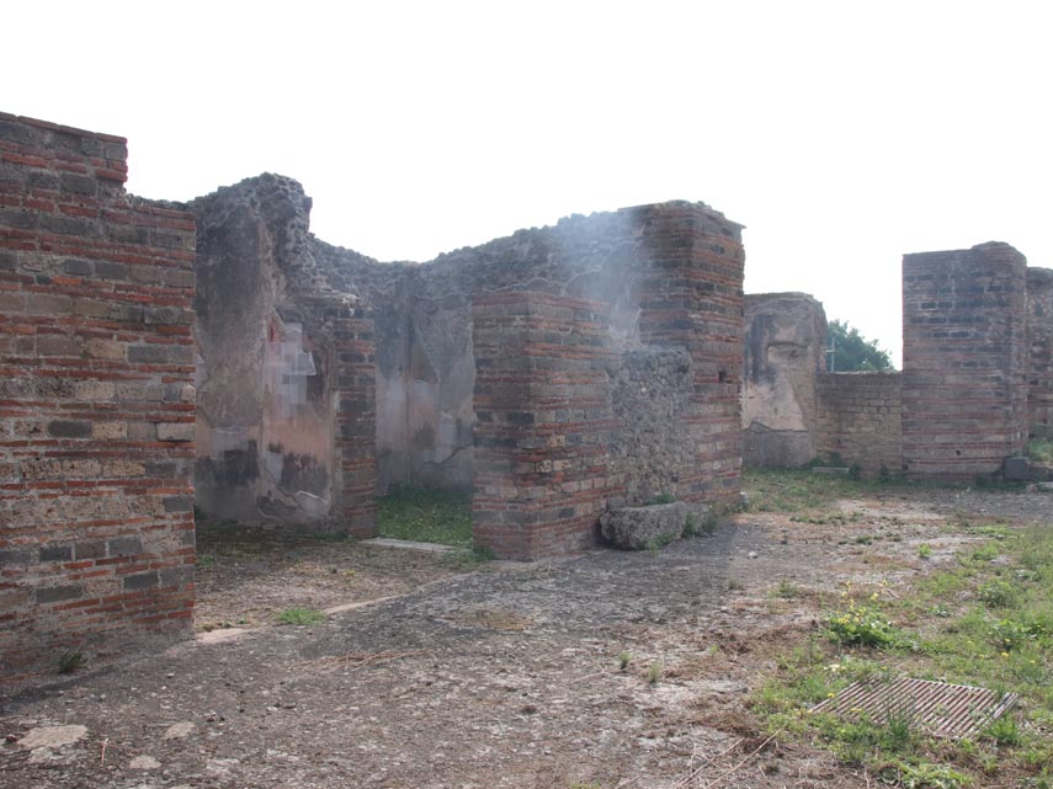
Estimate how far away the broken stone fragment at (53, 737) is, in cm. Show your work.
Edge pixels: (20, 739), (86, 737)
Actual size ≈ 27.2 cm
Size in the image = √((86 - 20)² + (739 - 737)²) = 66 px
Focal length ≈ 990 px
Depth = focal length × actual size / size in the image = 990 × 27.2 / 66 = 408.0 cm
